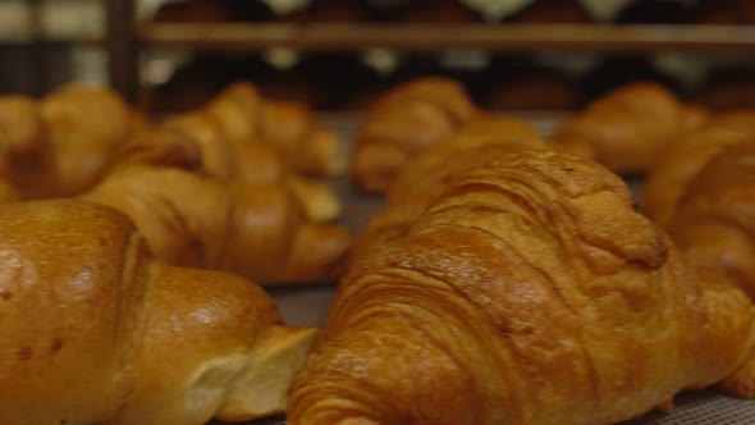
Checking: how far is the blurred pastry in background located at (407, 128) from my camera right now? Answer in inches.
32.0 inches
